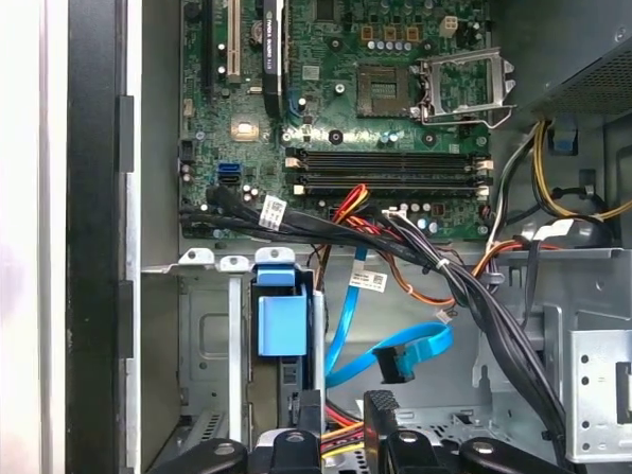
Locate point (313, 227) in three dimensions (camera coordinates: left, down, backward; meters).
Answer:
(0.002, -0.006, -0.256)

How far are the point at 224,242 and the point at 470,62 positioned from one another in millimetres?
246

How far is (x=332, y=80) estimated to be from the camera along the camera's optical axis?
337 mm

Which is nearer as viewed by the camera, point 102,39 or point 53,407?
point 102,39

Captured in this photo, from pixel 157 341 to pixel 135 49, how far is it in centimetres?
17.8

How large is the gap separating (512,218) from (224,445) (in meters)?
0.314

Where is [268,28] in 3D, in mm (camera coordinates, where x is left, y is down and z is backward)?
(29, -130, -265)

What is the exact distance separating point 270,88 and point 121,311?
16.4cm

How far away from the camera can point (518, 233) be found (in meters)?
0.349

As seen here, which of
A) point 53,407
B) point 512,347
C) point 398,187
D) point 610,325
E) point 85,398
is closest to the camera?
point 85,398

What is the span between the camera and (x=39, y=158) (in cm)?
33.7

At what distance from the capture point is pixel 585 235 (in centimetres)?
34.0

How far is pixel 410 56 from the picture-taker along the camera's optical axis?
34.1cm

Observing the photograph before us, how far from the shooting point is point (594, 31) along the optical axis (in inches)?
9.30

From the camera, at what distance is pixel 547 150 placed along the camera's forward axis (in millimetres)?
356

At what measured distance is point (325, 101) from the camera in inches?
13.23

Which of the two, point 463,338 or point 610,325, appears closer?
point 610,325

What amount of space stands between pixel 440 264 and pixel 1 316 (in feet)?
1.107

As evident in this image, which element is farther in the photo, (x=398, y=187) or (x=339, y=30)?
(x=339, y=30)

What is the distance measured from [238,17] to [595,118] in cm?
28.8

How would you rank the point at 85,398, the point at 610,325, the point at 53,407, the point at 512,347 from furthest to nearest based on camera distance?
the point at 53,407, the point at 512,347, the point at 610,325, the point at 85,398

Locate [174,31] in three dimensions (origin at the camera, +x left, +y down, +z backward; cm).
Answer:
(10.5, -15.3, -31.6)

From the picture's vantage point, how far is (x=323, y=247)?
0.281 metres
